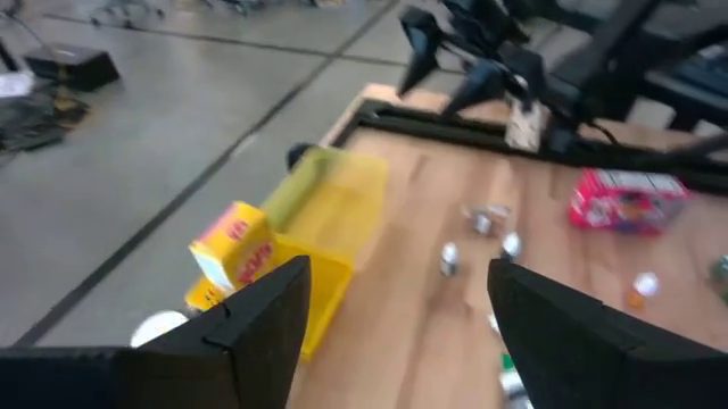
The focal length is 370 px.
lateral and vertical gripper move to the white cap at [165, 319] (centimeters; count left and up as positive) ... (18, -14)
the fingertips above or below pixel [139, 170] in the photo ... below
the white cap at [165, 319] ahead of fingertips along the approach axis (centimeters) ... 17
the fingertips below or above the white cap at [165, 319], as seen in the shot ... above
